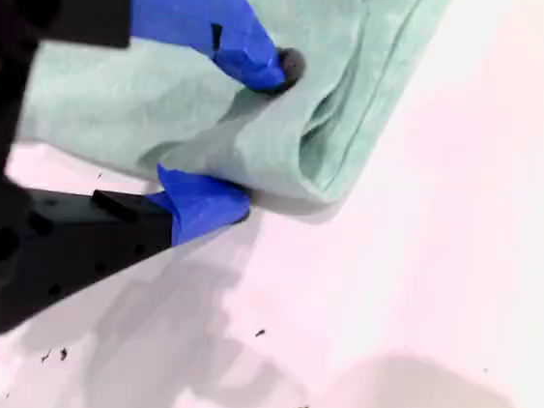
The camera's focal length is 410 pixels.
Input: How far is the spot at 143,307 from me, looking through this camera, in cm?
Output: about 15.1 centimeters
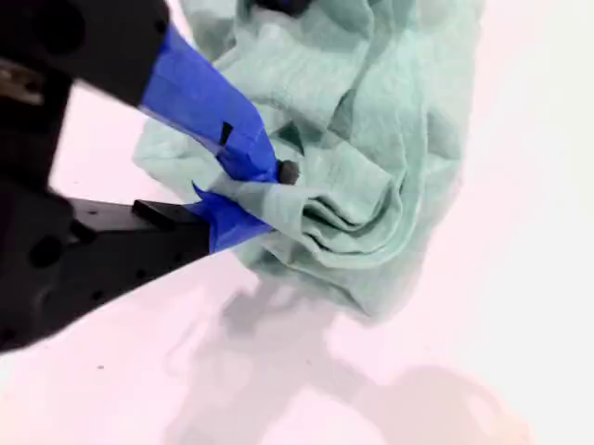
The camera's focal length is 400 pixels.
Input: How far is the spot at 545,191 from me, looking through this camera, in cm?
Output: about 15.5 centimeters
